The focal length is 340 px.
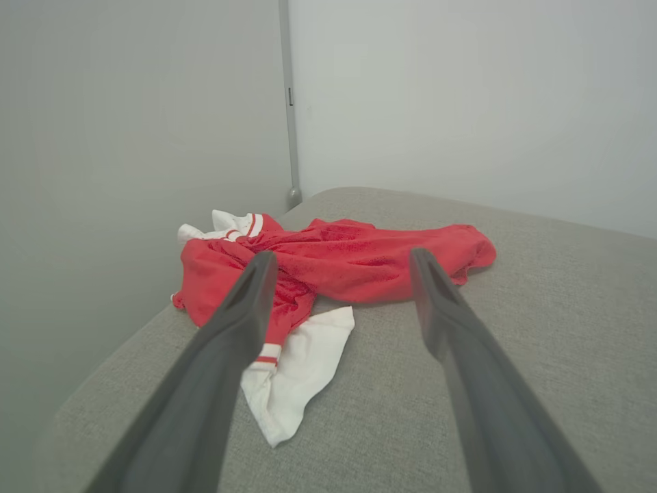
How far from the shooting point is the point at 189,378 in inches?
2.68

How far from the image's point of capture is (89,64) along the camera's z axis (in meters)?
0.398

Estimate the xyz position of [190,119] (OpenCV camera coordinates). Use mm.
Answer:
(-213, -197, 531)

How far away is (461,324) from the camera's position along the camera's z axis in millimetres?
69

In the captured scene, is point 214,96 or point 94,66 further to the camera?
point 214,96

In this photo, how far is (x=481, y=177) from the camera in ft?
2.050

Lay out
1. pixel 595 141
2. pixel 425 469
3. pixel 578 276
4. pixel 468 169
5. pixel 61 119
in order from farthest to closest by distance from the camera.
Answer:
pixel 468 169
pixel 595 141
pixel 61 119
pixel 578 276
pixel 425 469

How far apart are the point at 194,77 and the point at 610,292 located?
23.69 inches

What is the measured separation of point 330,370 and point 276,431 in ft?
0.164

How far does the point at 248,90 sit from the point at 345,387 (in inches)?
22.14

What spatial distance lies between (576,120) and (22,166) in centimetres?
75.7

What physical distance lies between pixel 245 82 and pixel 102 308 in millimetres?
430

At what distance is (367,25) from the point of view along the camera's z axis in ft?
1.944

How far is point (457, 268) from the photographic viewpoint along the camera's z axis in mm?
306

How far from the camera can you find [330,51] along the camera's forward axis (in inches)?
25.46

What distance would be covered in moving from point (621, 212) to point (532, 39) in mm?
335

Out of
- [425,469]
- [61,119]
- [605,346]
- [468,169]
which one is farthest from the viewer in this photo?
[468,169]

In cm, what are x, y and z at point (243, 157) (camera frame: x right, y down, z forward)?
(-16.1, -16.8, 64.8)

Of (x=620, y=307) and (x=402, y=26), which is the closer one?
(x=620, y=307)

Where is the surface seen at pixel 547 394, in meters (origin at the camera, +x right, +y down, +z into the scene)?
(0.148, 0.100, 0.215)

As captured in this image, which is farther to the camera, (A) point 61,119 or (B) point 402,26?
(B) point 402,26

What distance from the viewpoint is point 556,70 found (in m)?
0.492

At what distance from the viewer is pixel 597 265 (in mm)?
328
